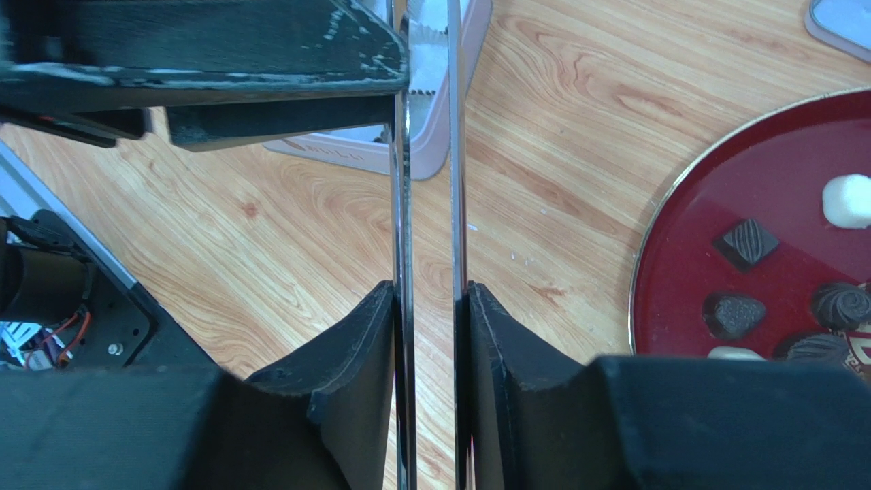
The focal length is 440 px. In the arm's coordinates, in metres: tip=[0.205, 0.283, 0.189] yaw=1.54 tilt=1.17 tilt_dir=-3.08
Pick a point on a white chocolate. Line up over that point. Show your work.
White chocolate: pixel (848, 188)
Going straight down, the gripper lands at: (428, 293)
Error right in the image ≈ 0.226 m
Error up in the image ≈ 0.081 m
Image right, in the arm's axes = (cos(yaw), sin(yaw)) = (cos(1.54), sin(1.54)) = (0.031, 1.000)
Image up, in the arm's axes = (-sin(yaw), cos(yaw)) = (-1.000, 0.031)
Move = error right × image right + error up × image up = 0.226 × (0.031, 1.000) + 0.081 × (-1.000, 0.031) = (-0.074, 0.229) m
New position = tip + move = (0.205, 0.283) + (-0.074, 0.229) = (0.131, 0.512) m
Length of the move = √((-0.074)² + 0.229²) = 0.241 m
Lined up already (within 0.02 m)? 0.241 ≥ 0.02, so no
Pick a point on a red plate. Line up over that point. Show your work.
Red plate: pixel (757, 177)
Going straight down, the gripper lands at: (428, 293)
Error right in the image ≈ 0.184 m
Error up in the image ≈ 0.097 m
Image right, in the arm's axes = (cos(yaw), sin(yaw)) = (cos(1.54), sin(1.54)) = (0.031, 1.000)
Image up, in the arm's axes = (-sin(yaw), cos(yaw)) = (-1.000, 0.031)
Move = error right × image right + error up × image up = 0.184 × (0.031, 1.000) + 0.097 × (-1.000, 0.031) = (-0.091, 0.187) m
New position = tip + move = (0.205, 0.283) + (-0.091, 0.187) = (0.114, 0.470) m
Length of the move = √((-0.091)² + 0.187²) = 0.208 m
Lined up already (within 0.02 m)? 0.208 ≥ 0.02, so no
